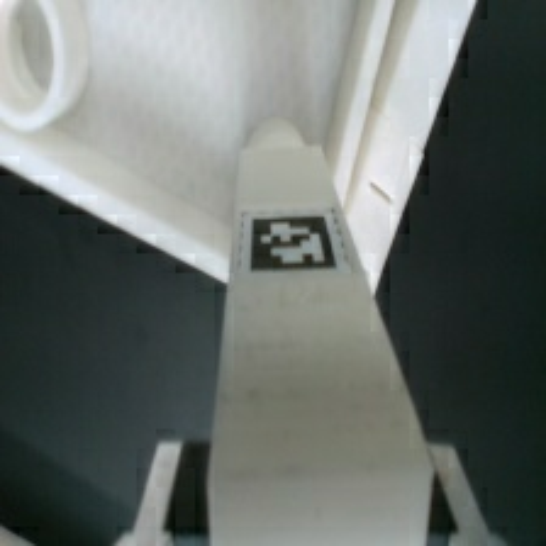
Which is closer to where the photo was taken from, the surface at (42,125) or the surface at (176,301)? Answer in a sentence.
=> That's the surface at (42,125).
Check: the surface at (227,223) nearer than 40 cm to camera? Return a boolean.
=> true
How much farther than the surface at (57,57) is the surface at (530,330) from the camera? Answer in centimeters. A rough figure will do. Tell me briefly.
=> 7 cm.
